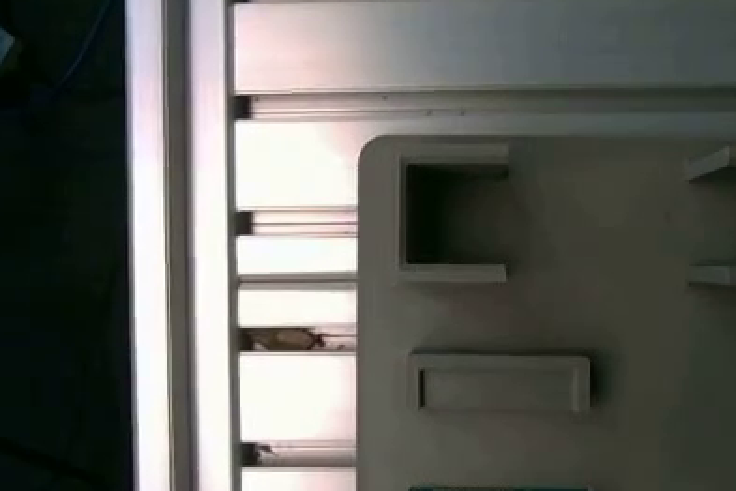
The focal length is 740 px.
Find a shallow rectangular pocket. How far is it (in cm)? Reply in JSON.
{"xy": [500, 383], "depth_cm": 23.6}
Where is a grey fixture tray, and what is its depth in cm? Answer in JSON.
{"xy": [693, 409], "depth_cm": 24.3}
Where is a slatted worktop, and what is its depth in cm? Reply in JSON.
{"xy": [602, 32], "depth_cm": 24.9}
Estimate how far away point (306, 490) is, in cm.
25.6
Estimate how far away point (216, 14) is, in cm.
25.2
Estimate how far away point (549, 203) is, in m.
0.243
